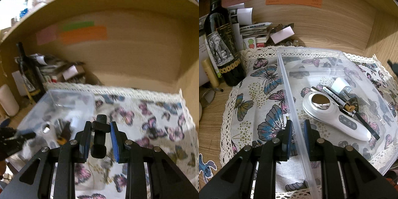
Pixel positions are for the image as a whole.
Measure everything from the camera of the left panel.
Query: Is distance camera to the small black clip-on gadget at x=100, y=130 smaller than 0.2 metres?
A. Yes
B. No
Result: A
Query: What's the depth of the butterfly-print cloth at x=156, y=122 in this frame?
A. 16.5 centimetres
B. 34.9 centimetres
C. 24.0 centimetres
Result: C
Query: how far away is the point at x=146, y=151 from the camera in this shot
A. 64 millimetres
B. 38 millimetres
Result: A
